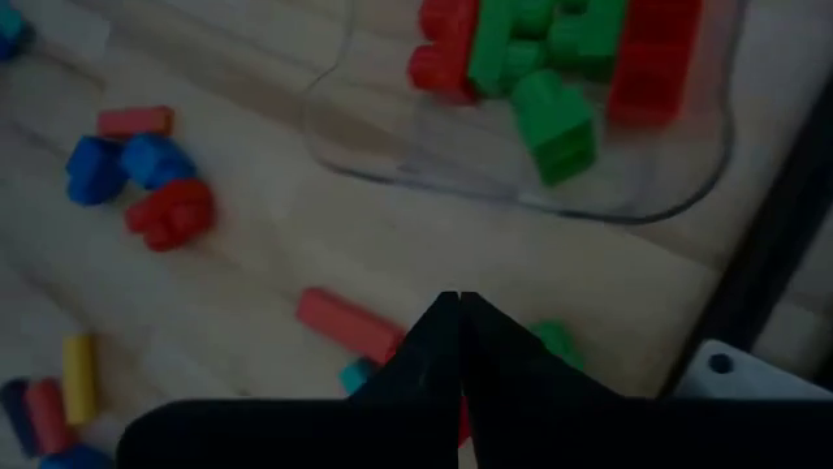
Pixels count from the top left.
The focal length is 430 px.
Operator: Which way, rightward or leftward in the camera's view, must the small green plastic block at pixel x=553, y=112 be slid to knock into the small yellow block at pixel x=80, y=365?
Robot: leftward
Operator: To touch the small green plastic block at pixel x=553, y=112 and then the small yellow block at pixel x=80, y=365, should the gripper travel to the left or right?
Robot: left
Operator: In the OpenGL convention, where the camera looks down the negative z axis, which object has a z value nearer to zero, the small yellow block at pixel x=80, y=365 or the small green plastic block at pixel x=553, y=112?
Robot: the small green plastic block
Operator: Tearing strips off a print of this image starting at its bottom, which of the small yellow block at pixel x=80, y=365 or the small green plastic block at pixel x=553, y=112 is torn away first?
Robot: the small yellow block
